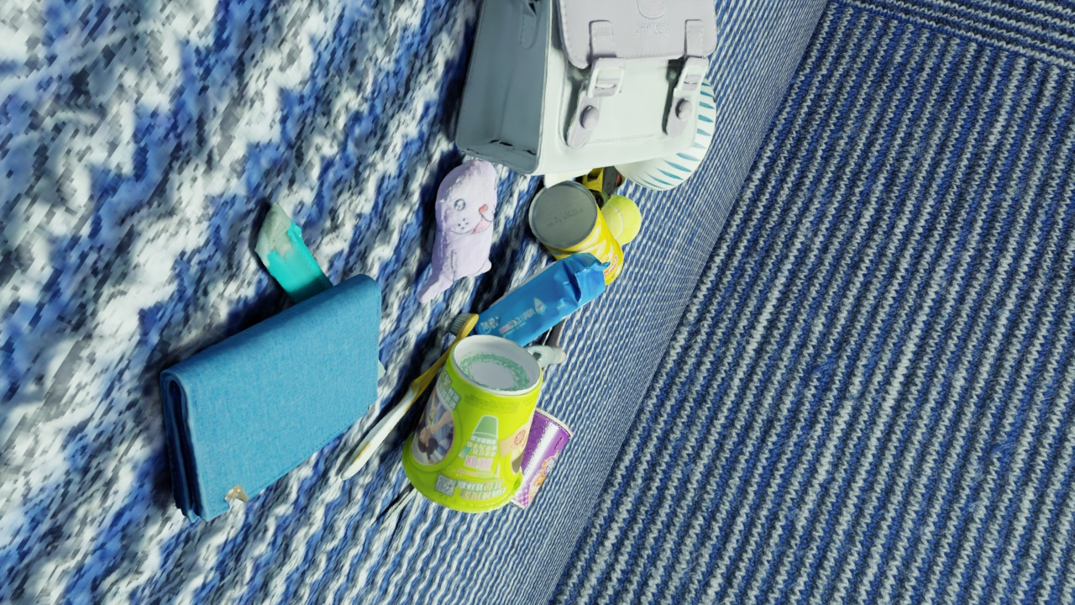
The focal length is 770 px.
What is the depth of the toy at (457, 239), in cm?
57.2
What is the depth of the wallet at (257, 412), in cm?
43.2
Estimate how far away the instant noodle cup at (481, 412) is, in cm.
66.5
